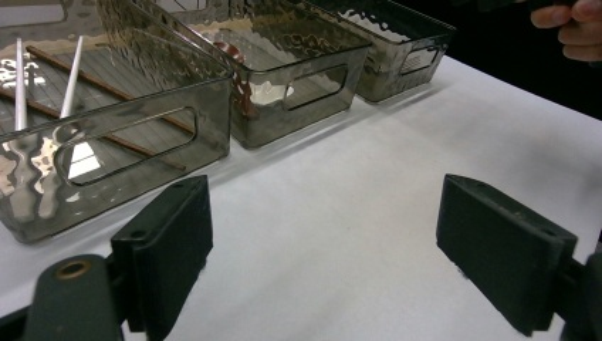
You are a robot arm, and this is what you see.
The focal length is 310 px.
Q1. Is the surface at (486, 195) located more distant from the camera compared to the surface at (314, 54)? Return a boolean.
A1. false

Q2. Could you tell me how far apart the surface at (501, 250) and the surface at (345, 266) really are? Tell me briefly.
A2. Around 14 cm, point to point.

Q3. What's nearer the camera in this picture, the surface at (301, 307) or the surface at (396, 259)? Tell me briefly.
A3. I'd say the surface at (301, 307).

Q4. hey which is further back, the surface at (165, 304) or the surface at (345, 266)
Tell me briefly.
A4. It's the surface at (345, 266).

